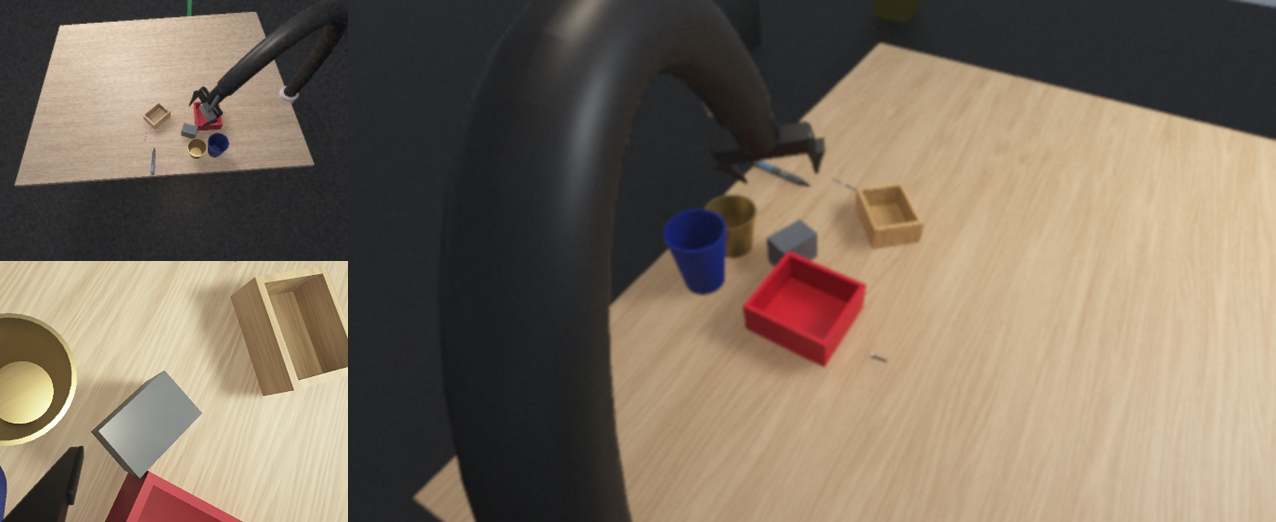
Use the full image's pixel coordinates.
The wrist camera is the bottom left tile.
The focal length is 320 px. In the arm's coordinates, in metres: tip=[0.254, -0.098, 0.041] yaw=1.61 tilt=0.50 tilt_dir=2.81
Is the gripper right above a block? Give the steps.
Block: pixel (147, 423)
Where the gripper would land: (136, 441)
Error right in the image ≈ 0.008 m
Error up in the image ≈ 0.013 m
Image right, in the arm's axes = (cos(yaw), sin(yaw)) = (cos(1.61), sin(1.61)) = (-0.039, 0.999)
Image up, in the arm's axes = (-sin(yaw), cos(yaw)) = (-0.999, -0.039)
Move = error right × image right + error up × image up = 0.008 × (-0.039, 0.999) + 0.013 × (-0.999, -0.039) = (-0.013, 0.007) m
Goal = tip + move = (0.254, -0.098) + (-0.013, 0.007) = (0.241, -0.091) m
Distance to move = √((-0.013)² + 0.007²) = 0.015 m
Lined up (within 0.02 m)? 0.015 < 0.02, so yes
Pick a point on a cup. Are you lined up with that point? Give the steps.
Cup: pixel (5, 379)
Where the gripper would land: (136, 441)
Error right in the image ≈ -0.100 m
Error up in the image ≈ 0.052 m
Image right, in the arm's axes = (cos(yaw), sin(yaw)) = (cos(1.61), sin(1.61)) = (-0.039, 0.999)
Image up, in the arm's axes = (-sin(yaw), cos(yaw)) = (-0.999, -0.039)
Move = error right × image right + error up × image up = -0.100 × (-0.039, 0.999) + 0.052 × (-0.999, -0.039) = (-0.048, -0.102) m
Goal = tip + move = (0.254, -0.098) + (-0.048, -0.102) = (0.206, -0.200) m
Distance to move = √((-0.048)² + (-0.102)²) = 0.113 m
Lined up (within 0.02 m)? 0.113 ≥ 0.02, so no
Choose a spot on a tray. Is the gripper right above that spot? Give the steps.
Tray: pixel (302, 329)
Where the gripper would land: (136, 441)
Error right in the image ≈ 0.201 m
Error up in the image ≈ 0.114 m
Image right, in the arm's axes = (cos(yaw), sin(yaw)) = (cos(1.61), sin(1.61)) = (-0.039, 0.999)
Image up, in the arm's axes = (-sin(yaw), cos(yaw)) = (-0.999, -0.039)
Move = error right × image right + error up × image up = 0.201 × (-0.039, 0.999) + 0.114 × (-0.999, -0.039) = (-0.122, 0.196) m
Goal = tip + move = (0.254, -0.098) + (-0.122, 0.196) = (0.132, 0.098) m
Distance to move = √((-0.122)² + 0.196²) = 0.231 m
Lined up (within 0.02 m)? 0.231 ≥ 0.02, so no
